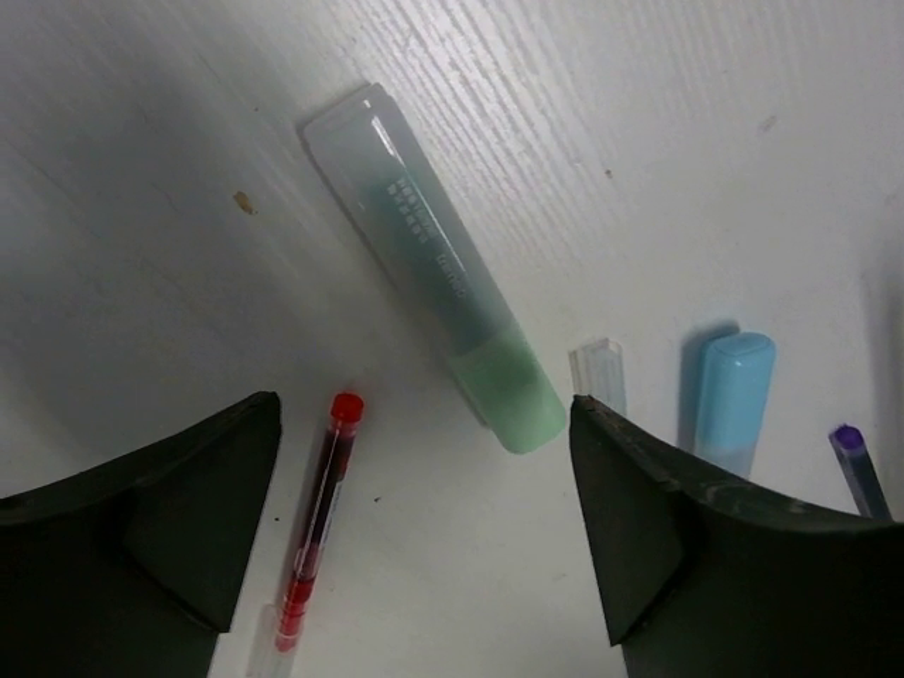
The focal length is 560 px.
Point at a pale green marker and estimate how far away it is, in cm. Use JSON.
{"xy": [424, 260], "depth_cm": 14.6}
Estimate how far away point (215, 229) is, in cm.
14.2
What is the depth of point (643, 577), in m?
0.093
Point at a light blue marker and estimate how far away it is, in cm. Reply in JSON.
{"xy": [732, 396], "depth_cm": 19.2}
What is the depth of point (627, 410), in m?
0.205
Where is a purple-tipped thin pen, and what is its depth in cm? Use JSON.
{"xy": [859, 469], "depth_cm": 24.7}
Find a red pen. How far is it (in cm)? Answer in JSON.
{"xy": [318, 516], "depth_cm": 18.6}
